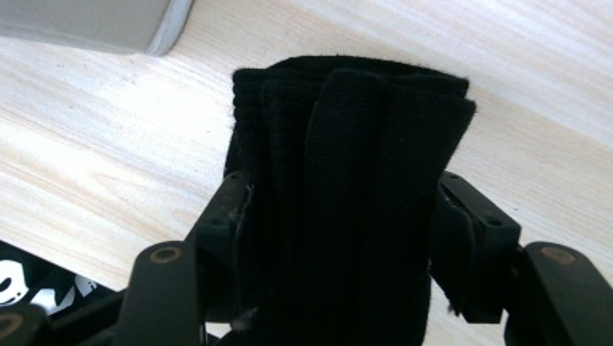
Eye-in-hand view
> Point to a folded black knit cloth, then give the depth in inches.
x=348, y=204, 3.5 in
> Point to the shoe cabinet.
No shoe cabinet in this image
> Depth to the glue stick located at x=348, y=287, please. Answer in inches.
No glue stick in this image
